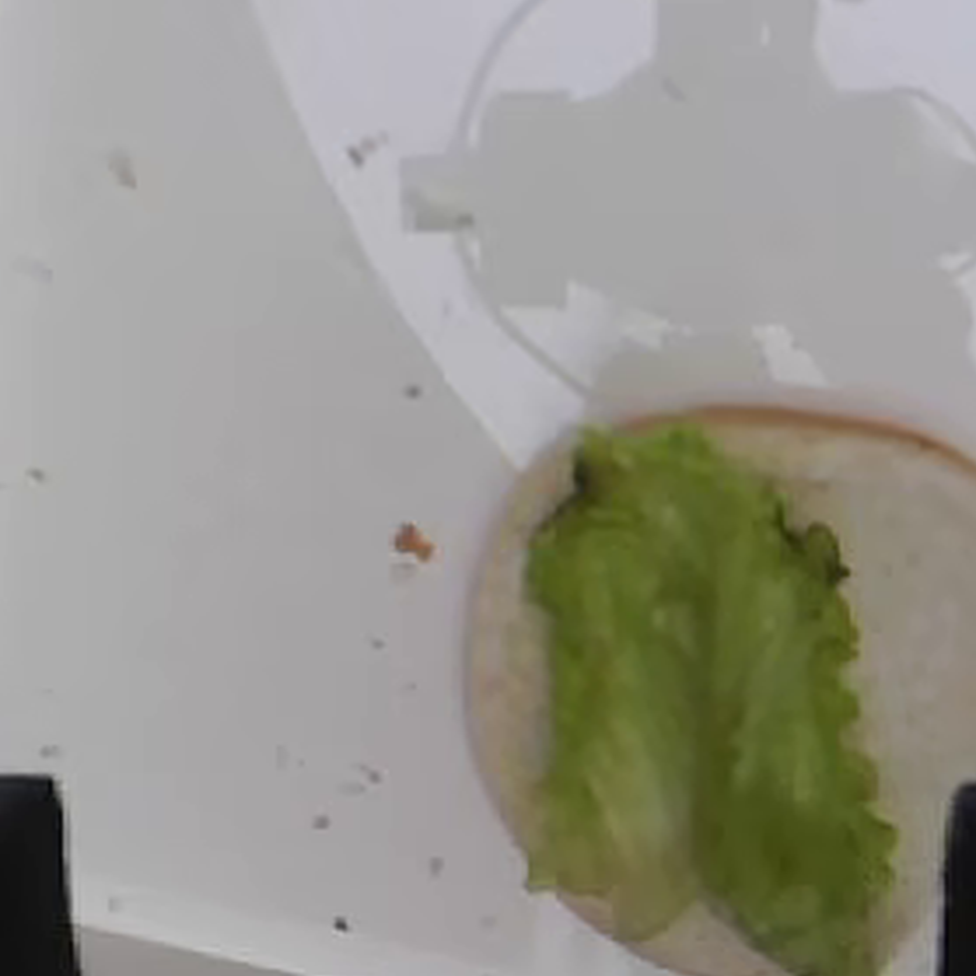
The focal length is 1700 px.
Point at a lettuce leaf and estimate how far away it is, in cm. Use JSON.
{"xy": [704, 764], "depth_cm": 23.9}
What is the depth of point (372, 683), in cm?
26.9
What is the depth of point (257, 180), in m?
0.25
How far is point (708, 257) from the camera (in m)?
0.24
